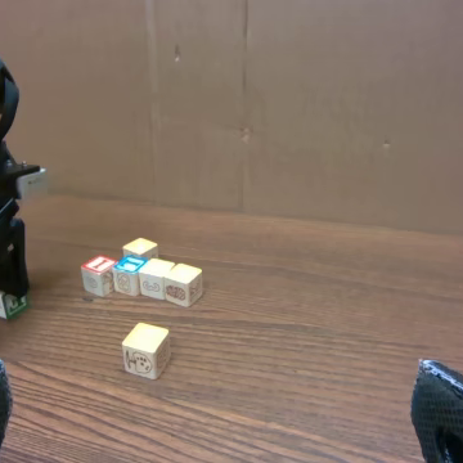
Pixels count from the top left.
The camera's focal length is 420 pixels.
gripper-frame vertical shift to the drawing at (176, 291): 6.5 inches down
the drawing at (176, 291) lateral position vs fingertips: 1.4 inches left
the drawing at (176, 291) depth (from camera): 16.9 inches
